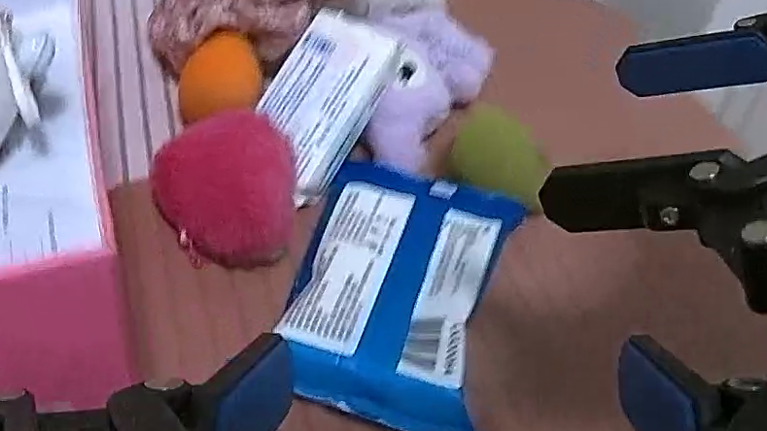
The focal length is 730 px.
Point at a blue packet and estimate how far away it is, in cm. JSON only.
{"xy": [400, 298], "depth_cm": 25.0}
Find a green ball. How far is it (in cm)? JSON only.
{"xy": [494, 152], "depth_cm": 31.1}
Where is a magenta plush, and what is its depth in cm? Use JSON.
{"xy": [228, 188], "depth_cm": 25.4}
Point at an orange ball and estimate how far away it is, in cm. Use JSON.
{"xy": [218, 74], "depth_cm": 30.3}
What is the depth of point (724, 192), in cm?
14.6
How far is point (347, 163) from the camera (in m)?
0.31
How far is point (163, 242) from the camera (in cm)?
27.1
